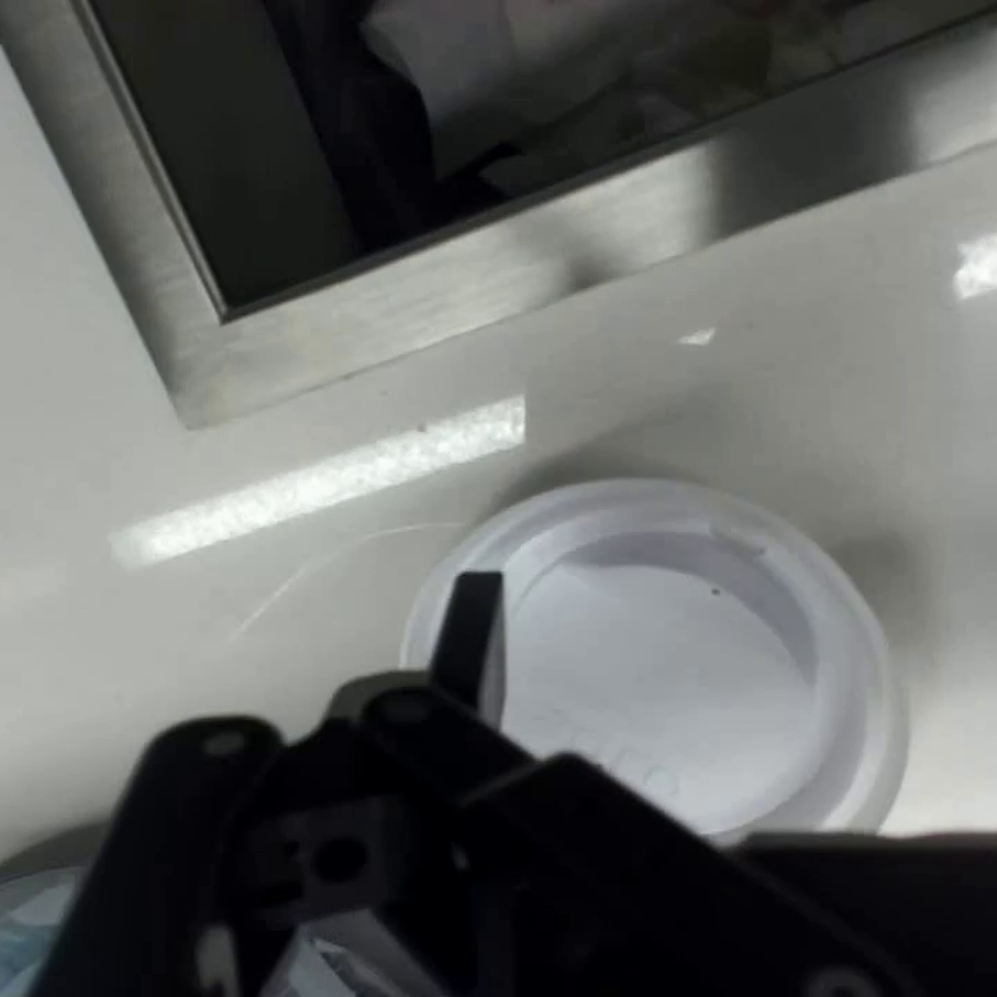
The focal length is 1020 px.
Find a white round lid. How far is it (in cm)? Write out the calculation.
Position in the image: (659, 679)
Edge pixels: (463, 540), (904, 753)
Span in the image = sqrt((904 - 463)^2 + (753 - 540)^2) = 490 px
Real span ≈ 9.2 cm
Depth = focal length * real span / span in the image = 1020 * 9.2 / 490 = 19.2 cm
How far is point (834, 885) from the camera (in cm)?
8.9
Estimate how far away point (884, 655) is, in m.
0.185
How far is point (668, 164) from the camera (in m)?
0.167
